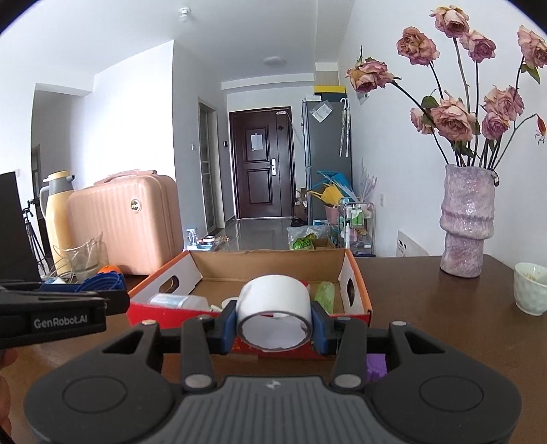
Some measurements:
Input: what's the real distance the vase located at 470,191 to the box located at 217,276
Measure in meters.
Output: I get 0.557 meters.
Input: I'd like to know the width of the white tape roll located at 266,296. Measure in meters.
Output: My estimate is 0.035 meters.
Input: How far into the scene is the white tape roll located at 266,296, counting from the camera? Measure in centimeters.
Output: Its depth is about 12.1 centimeters.
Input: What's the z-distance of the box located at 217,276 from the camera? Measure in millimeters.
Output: Maybe 526 millimeters.
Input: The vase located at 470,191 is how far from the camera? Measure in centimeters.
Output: The camera is 39.0 centimeters from the vase located at 470,191.
